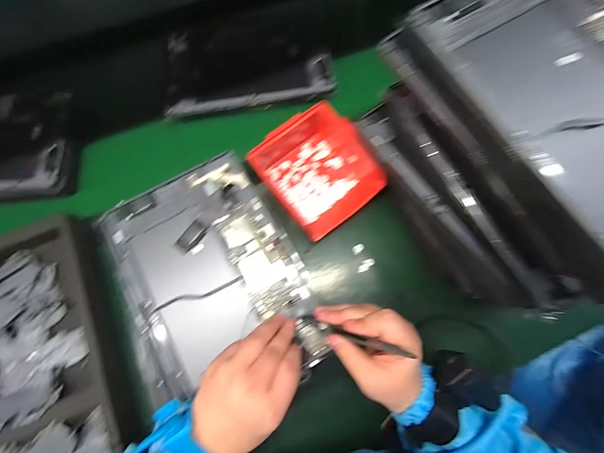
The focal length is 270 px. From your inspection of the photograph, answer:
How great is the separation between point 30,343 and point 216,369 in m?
0.25

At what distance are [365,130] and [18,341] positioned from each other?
458 mm

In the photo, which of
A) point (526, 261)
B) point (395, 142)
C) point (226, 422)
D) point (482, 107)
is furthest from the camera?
point (395, 142)

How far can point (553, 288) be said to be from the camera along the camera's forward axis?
0.750 feet

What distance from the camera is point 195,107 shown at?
40.0 cm

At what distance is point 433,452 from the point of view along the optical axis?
0.26m

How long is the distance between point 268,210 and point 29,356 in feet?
1.02

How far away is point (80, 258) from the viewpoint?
12.26 inches

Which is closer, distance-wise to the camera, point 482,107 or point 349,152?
point 482,107

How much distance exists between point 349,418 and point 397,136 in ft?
1.10

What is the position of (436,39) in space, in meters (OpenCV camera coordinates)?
(0.098, -0.135, 0.195)

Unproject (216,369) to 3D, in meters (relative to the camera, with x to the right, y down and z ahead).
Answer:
(-0.072, 0.120, 0.226)

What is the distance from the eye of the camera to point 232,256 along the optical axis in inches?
11.89

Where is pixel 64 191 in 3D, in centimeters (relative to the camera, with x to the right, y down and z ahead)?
(-32.6, -4.9, 37.0)

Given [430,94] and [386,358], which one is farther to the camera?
[386,358]

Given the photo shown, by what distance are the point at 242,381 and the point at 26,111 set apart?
0.51 m

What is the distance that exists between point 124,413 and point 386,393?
0.27 meters

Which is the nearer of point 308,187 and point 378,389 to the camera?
point 378,389

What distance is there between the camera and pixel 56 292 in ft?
1.07

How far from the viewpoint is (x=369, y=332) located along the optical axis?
0.24 meters

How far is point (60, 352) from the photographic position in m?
0.30

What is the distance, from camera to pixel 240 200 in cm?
31.7

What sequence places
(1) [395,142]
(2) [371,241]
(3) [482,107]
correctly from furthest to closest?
1. (2) [371,241]
2. (1) [395,142]
3. (3) [482,107]
